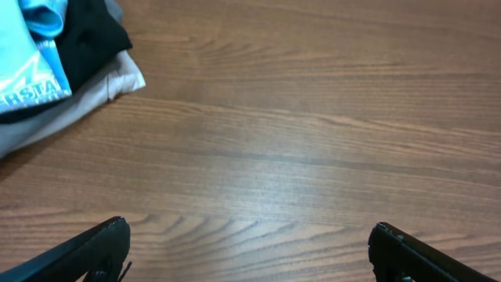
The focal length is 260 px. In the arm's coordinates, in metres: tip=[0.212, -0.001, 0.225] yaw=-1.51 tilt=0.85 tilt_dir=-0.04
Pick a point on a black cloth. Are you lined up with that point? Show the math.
Black cloth: pixel (92, 39)
Going straight down, the gripper lands at: (226, 240)
Error right in the picture ≈ -0.158 m
Error up in the picture ≈ 0.199 m
Picture right, in the arm's axes = (cos(yaw), sin(yaw)) = (cos(-1.51), sin(-1.51)) = (0.061, -0.998)
Picture up, in the arm's axes = (-sin(yaw), cos(yaw)) = (0.998, 0.061)
Move = error right × picture right + error up × picture up = -0.158 × (0.061, -0.998) + 0.199 × (0.998, 0.061) = (0.189, 0.170) m
Target = tip + move = (0.212, -0.001) + (0.189, 0.170) = (0.401, 0.169) m
Distance to move = √(0.189² + 0.170²) = 0.254 m
Lined up (within 0.02 m)? 0.254 ≥ 0.02, so no
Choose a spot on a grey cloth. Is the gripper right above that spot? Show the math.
Grey cloth: pixel (16, 131)
Going straight down, the gripper lands at: (226, 240)
Error right in the picture ≈ -0.235 m
Error up in the picture ≈ 0.106 m
Picture right, in the arm's axes = (cos(yaw), sin(yaw)) = (cos(-1.51), sin(-1.51)) = (0.061, -0.998)
Picture up, in the arm's axes = (-sin(yaw), cos(yaw)) = (0.998, 0.061)
Move = error right × picture right + error up × picture up = -0.235 × (0.061, -0.998) + 0.106 × (0.998, 0.061) = (0.091, 0.241) m
Target = tip + move = (0.212, -0.001) + (0.091, 0.241) = (0.303, 0.240) m
Distance to move = √(0.091² + 0.241²) = 0.258 m
Lined up (within 0.02 m)? 0.258 ≥ 0.02, so no
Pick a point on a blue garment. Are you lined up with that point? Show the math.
Blue garment: pixel (30, 87)
Going straight down, the gripper lands at: (226, 240)
Error right in the picture ≈ -0.194 m
Error up in the picture ≈ 0.129 m
Picture right, in the arm's axes = (cos(yaw), sin(yaw)) = (cos(-1.51), sin(-1.51)) = (0.061, -0.998)
Picture up, in the arm's axes = (-sin(yaw), cos(yaw)) = (0.998, 0.061)
Move = error right × picture right + error up × picture up = -0.194 × (0.061, -0.998) + 0.129 × (0.998, 0.061) = (0.117, 0.201) m
Target = tip + move = (0.212, -0.001) + (0.117, 0.201) = (0.329, 0.200) m
Distance to move = √(0.117² + 0.201²) = 0.233 m
Lined up (within 0.02 m)? 0.233 ≥ 0.02, so no
